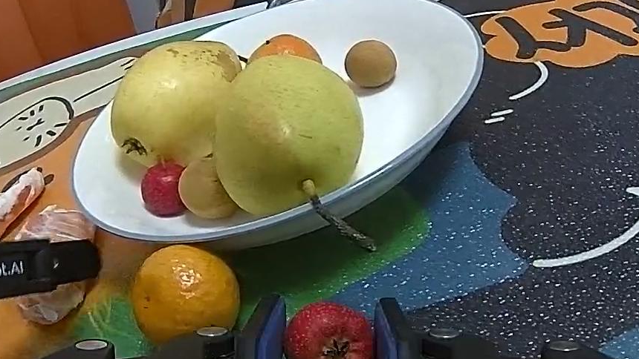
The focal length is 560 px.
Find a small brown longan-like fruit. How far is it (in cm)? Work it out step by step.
Position in the image: (371, 61)
Edge pixels: (345, 64), (396, 64)
Size in the image = 396 - 345 = 51 px
True size ≈ 2.7 cm
Distance = focal length · true size / size in the image = 560 · 2.7 / 51 = 29.6 cm
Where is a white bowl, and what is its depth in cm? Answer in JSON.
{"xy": [433, 41], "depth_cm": 27.0}
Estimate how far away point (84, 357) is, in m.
0.085
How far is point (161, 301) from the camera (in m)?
0.175
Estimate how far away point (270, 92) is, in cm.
19.6
